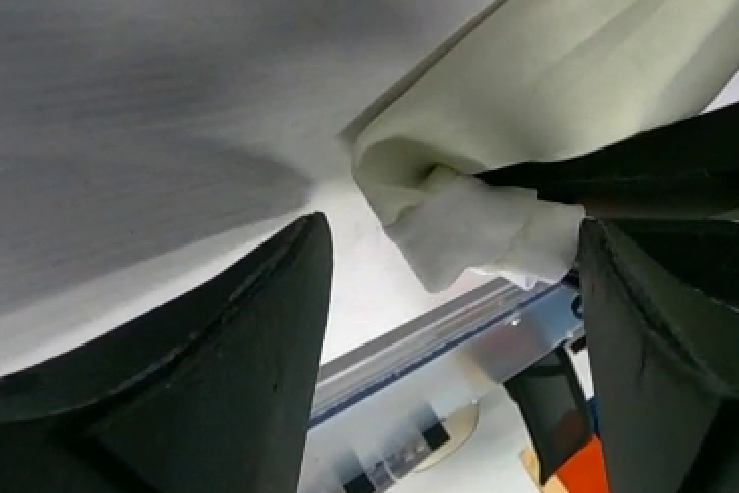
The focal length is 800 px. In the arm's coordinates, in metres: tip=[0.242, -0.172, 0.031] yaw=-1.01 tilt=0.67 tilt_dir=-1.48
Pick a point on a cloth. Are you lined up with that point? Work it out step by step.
Cloth: pixel (620, 39)
Spot straight below the gripper: (421, 177)
Offset right in the image ≈ 0.041 m
Offset up in the image ≈ 0.019 m
Image right, in the arm's axes = (cos(yaw), sin(yaw)) = (cos(-1.01), sin(-1.01)) = (0.532, -0.847)
Image up, in the arm's axes = (-sin(yaw), cos(yaw)) = (0.847, 0.532)
Move = offset right · image right + offset up · image up = 0.041 · (0.532, -0.847) + 0.019 · (0.847, 0.532) = (0.038, -0.025) m
New position = tip + move = (0.242, -0.172) + (0.038, -0.025) = (0.280, -0.197) m
Distance to move = √(0.038² + (-0.025)²) = 0.045 m
Lined up (within 0.02 m)? 0.045 ≥ 0.02, so no
